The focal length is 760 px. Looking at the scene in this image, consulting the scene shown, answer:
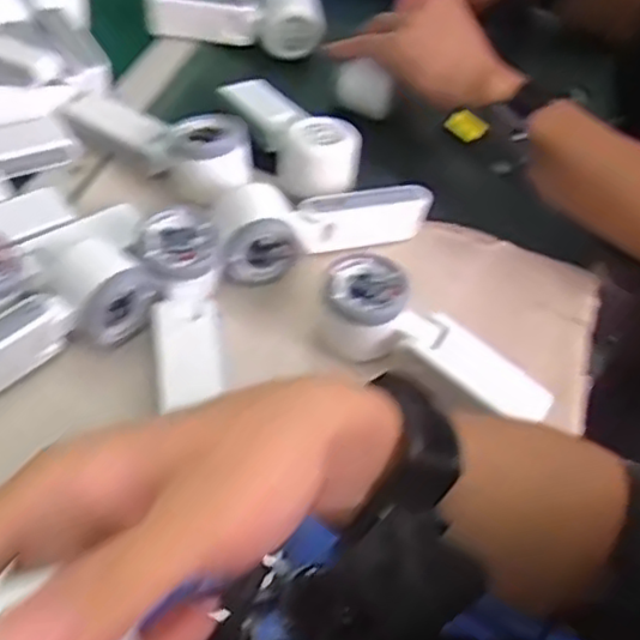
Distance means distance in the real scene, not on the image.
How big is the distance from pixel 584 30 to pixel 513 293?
0.397 m

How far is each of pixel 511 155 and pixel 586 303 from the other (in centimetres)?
12.7

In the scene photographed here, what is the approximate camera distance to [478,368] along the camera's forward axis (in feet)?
1.657

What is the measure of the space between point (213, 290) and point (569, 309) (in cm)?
26.9

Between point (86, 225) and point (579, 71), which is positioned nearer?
point (86, 225)

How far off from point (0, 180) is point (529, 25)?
0.591m

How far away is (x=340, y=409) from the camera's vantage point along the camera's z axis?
0.881 feet

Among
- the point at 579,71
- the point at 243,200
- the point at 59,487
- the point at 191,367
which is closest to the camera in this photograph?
the point at 59,487

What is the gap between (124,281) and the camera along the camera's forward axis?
492mm

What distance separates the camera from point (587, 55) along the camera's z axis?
2.806 ft

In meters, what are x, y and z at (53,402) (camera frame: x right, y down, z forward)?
(-0.168, 0.052, 0.472)

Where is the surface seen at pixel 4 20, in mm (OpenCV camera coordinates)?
(-287, -271, 687)

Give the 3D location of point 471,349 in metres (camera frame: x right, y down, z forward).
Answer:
(0.100, 0.020, 0.510)

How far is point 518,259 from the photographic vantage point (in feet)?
2.023

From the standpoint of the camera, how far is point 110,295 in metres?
0.492

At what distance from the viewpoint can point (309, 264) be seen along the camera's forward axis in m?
0.589

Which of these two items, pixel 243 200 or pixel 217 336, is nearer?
pixel 217 336

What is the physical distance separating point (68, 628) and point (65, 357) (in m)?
0.354

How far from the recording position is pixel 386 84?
26.49 inches

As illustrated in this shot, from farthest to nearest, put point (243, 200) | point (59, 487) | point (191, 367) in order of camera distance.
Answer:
point (243, 200) > point (191, 367) > point (59, 487)

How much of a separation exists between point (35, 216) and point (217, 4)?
303mm

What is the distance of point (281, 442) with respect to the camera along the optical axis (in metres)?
0.230
